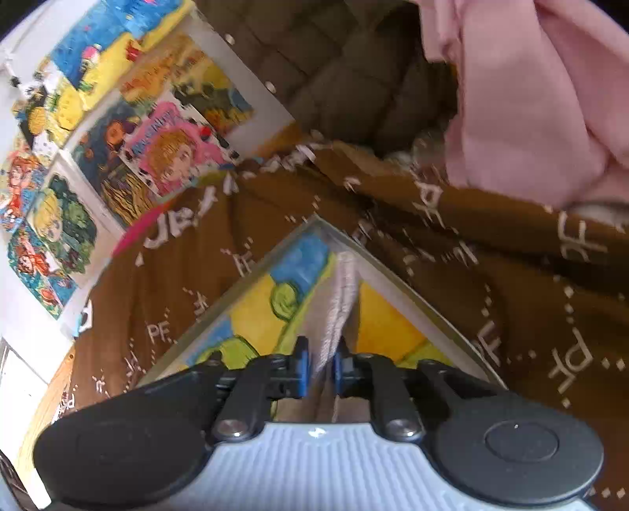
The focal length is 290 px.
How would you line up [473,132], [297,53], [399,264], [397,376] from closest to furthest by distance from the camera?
[397,376], [473,132], [399,264], [297,53]

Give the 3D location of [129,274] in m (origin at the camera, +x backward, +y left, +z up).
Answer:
(-0.413, 0.313, -0.002)

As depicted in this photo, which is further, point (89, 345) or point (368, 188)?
point (89, 345)

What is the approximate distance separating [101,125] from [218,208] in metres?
0.680

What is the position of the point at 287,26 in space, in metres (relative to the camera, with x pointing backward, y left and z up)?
(-0.340, 0.049, 0.394)

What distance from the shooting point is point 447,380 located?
0.253 feet

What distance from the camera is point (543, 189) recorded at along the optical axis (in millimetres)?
136

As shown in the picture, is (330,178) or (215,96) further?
(215,96)

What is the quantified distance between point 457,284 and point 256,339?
0.683 feet

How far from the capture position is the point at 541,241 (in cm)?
11.3

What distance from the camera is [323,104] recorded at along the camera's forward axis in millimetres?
397

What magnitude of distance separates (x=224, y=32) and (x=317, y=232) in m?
0.478

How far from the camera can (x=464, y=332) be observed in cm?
17.4

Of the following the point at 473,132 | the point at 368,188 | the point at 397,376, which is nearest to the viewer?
the point at 397,376

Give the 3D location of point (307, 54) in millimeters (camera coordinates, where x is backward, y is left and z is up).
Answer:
(-376, 17, 355)

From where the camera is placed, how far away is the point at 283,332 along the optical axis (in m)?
0.292

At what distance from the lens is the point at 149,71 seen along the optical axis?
23.32 inches

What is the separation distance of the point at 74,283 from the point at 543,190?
48.07 inches

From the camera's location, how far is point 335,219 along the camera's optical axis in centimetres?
31.4

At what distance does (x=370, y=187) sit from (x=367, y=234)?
4.6cm

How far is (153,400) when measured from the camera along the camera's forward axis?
2.38 inches

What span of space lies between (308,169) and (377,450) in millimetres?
369

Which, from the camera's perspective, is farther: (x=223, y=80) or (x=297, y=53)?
(x=223, y=80)
